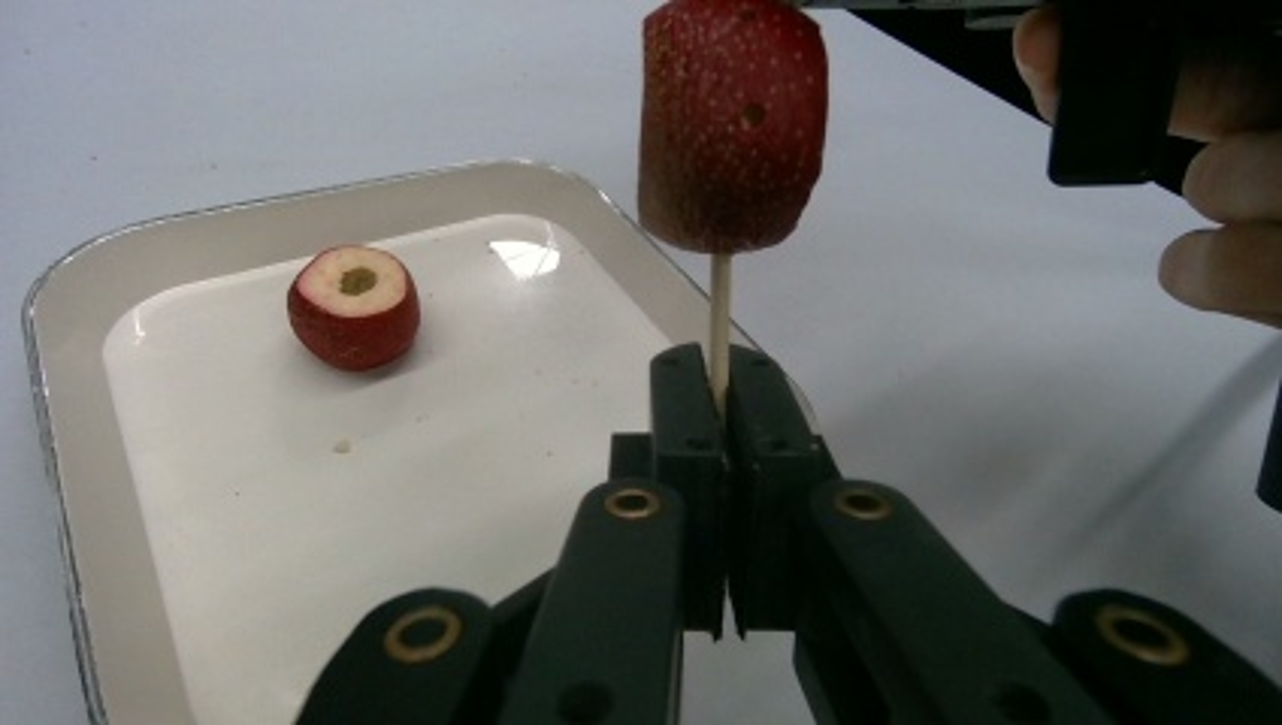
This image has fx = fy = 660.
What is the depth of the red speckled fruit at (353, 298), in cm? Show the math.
Real span ≈ 3.3 cm
Edges: (353, 246), (353, 370)
Span in the image = 370 - 246 = 124 px
Distance = focal length * real span / span in the image = 660 * 3.3 / 124 = 17.6 cm
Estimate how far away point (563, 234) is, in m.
0.225
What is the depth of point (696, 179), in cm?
8.0
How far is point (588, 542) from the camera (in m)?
0.064
